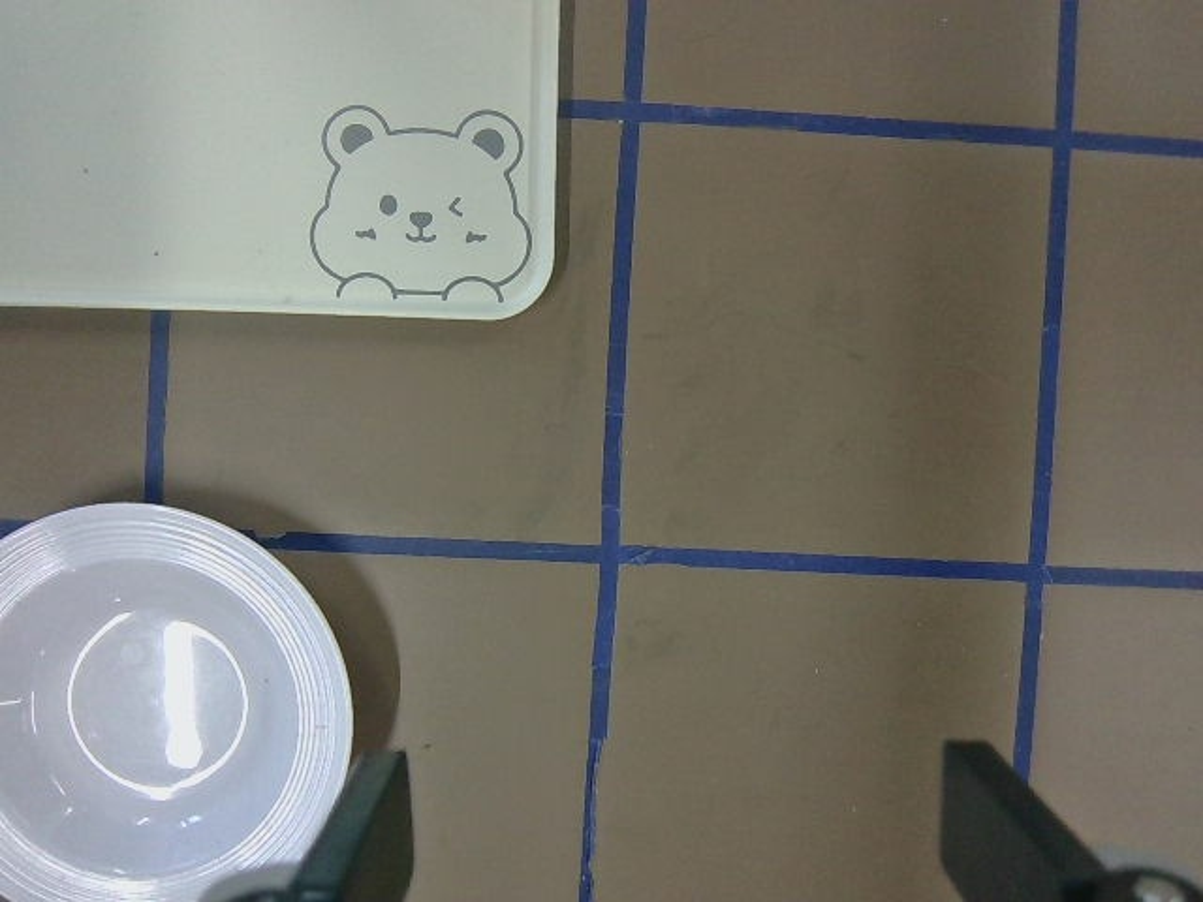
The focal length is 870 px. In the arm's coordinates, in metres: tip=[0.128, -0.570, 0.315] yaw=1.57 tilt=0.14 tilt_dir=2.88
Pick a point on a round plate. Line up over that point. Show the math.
Round plate: pixel (160, 696)
Spot straight below the gripper: (609, 572)
Offset right in the image ~ -0.242 m
Offset up in the image ~ -0.060 m
Image right, in the arm's axes = (cos(yaw), sin(yaw)) = (cos(1.57), sin(1.57)) = (0.001, 1.000)
Image up, in the arm's axes = (-sin(yaw), cos(yaw)) = (-1.000, 0.001)
Move = offset right * image right + offset up * image up = -0.242 * (0.001, 1.000) + (-0.060) * (-1.000, 0.001) = (0.060, -0.242) m
Target = tip + move = (0.128, -0.570) + (0.060, -0.242) = (0.188, -0.812) m
Distance to move = sqrt(0.060**2 + (-0.242)**2) = 0.249 m
Already lined up (within 0.02 m)? 0.249 >= 0.02, so no
